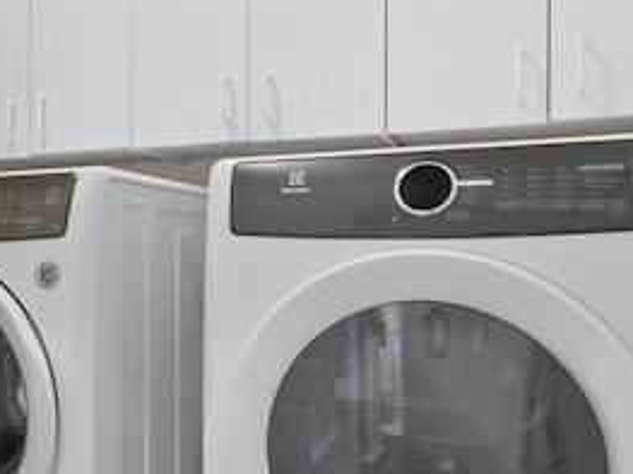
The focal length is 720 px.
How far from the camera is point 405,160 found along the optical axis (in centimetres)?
106

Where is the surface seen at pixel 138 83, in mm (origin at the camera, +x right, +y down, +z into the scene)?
(-439, -375, 1726)

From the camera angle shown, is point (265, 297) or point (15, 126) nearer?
point (265, 297)

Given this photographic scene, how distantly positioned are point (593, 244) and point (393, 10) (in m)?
0.78

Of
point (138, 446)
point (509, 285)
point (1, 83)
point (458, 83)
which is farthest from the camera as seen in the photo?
point (1, 83)

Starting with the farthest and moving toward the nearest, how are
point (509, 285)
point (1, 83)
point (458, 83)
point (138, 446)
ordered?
point (1, 83) → point (458, 83) → point (138, 446) → point (509, 285)

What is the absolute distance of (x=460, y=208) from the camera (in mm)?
1021

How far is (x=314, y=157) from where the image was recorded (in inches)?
43.2

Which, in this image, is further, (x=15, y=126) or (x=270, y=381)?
(x=15, y=126)

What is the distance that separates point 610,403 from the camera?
964mm

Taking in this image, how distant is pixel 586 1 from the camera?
1.48m

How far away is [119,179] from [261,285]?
12.5 inches

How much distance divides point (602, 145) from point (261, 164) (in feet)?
1.48

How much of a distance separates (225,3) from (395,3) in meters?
0.39

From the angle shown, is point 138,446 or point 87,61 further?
point 87,61

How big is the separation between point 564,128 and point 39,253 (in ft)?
3.45

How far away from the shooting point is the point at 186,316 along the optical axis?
1390 millimetres

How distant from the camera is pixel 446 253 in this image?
998 mm

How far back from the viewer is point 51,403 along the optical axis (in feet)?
3.54

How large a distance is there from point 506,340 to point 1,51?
1.48 metres

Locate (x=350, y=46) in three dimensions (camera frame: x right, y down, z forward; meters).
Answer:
(0.06, -0.40, 1.60)

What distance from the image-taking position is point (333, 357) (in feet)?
3.62

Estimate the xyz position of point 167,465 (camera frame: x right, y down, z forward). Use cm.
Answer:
(-28, 43, 131)
